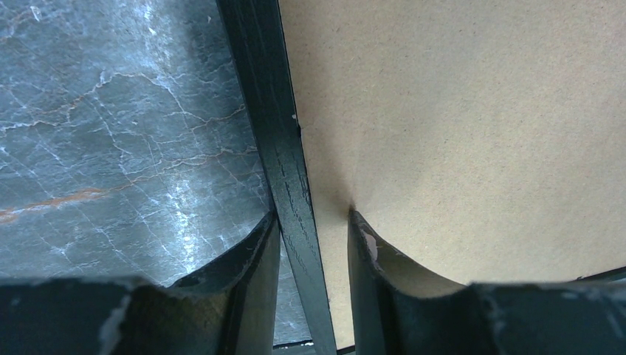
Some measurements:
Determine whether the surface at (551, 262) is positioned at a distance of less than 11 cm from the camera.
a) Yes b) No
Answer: b) No
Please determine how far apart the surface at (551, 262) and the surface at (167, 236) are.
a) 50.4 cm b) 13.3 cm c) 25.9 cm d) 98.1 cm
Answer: c) 25.9 cm
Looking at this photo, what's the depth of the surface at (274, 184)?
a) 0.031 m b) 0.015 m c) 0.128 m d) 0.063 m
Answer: c) 0.128 m
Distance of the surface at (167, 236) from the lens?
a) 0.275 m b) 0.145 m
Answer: b) 0.145 m
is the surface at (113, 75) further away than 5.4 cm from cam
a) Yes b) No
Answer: a) Yes
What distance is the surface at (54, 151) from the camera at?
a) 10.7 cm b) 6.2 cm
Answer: a) 10.7 cm
